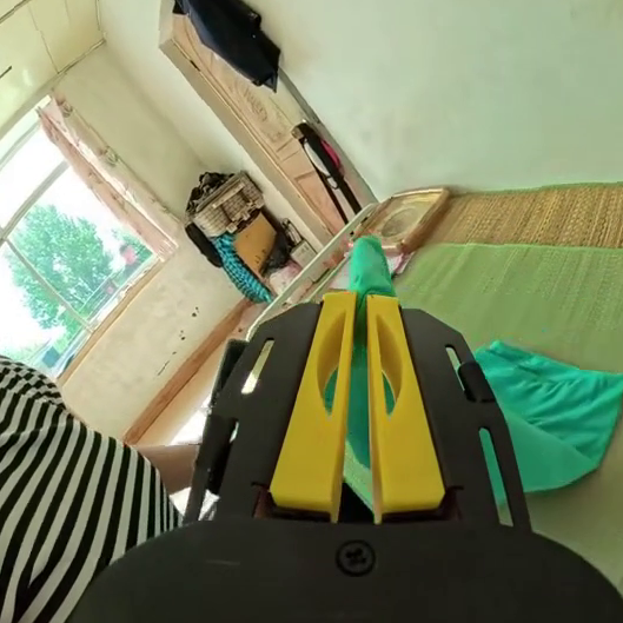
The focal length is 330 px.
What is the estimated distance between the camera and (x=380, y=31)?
2.383 ft

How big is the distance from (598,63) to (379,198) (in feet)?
3.447

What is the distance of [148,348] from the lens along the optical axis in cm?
287.4

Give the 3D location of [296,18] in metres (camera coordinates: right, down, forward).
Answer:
(-0.089, -1.000, 0.870)

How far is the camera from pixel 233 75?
59.19 inches

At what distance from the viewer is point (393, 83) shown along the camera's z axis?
0.858m

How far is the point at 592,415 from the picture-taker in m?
0.350

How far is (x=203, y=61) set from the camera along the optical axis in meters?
1.593

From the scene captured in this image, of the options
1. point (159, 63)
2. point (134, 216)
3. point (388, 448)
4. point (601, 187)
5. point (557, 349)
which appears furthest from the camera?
point (134, 216)

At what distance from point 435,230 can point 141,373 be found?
2.880m

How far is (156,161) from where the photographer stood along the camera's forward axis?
260.3cm

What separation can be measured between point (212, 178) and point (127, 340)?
63.63 inches

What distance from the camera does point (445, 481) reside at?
0.059 metres

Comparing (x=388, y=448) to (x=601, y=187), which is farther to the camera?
(x=601, y=187)

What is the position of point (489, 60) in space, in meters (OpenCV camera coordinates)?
(0.416, -0.618, 0.587)

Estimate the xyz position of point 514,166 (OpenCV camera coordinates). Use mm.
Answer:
(578, -423, 782)

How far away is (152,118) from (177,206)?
2.812 ft

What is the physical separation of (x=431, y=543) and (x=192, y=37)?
7.285 ft

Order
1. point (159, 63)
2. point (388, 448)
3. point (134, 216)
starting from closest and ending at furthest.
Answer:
point (388, 448)
point (159, 63)
point (134, 216)

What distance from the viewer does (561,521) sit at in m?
0.293

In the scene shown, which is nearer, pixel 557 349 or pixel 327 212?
pixel 557 349

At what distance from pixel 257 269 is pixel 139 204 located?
1209 mm

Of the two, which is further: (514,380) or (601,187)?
(601,187)
